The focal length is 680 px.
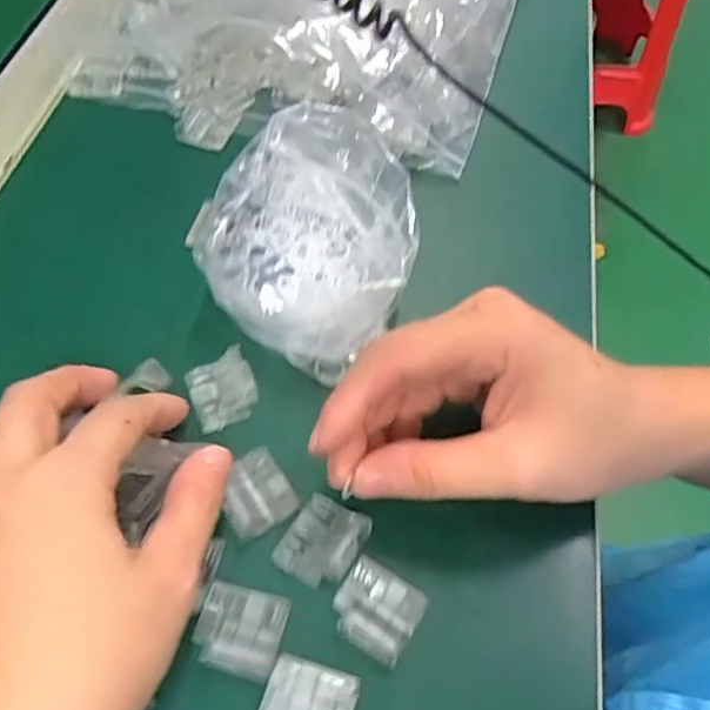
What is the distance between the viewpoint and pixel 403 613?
0.764 ft

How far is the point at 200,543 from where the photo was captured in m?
0.214

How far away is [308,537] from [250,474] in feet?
0.109

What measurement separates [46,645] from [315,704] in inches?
3.50

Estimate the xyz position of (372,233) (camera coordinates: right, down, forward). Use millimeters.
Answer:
(8, -55, 309)

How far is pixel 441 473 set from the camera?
0.727 ft

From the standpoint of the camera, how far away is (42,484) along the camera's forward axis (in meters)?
0.193

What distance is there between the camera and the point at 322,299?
0.292 m

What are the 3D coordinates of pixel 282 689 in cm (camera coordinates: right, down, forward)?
(-2.3, 10.7, 22.0)

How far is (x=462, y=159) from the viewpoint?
1.197 ft

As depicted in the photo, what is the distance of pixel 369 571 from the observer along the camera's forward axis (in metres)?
0.241

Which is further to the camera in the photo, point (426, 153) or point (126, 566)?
point (426, 153)

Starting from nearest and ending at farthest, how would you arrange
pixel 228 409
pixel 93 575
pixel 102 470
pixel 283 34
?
pixel 93 575
pixel 102 470
pixel 228 409
pixel 283 34

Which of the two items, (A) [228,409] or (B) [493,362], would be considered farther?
(A) [228,409]

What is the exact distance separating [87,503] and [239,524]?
67mm

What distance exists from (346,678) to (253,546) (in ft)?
0.182

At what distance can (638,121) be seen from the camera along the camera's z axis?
168.5 centimetres

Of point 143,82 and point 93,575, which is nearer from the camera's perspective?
point 93,575

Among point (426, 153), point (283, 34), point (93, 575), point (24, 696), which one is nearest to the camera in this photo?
point (24, 696)

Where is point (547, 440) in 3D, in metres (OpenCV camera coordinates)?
(0.061, 0.027, 0.216)

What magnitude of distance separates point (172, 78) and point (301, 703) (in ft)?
1.089

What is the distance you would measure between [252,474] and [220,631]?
0.189 ft

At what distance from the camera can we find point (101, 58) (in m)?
0.389
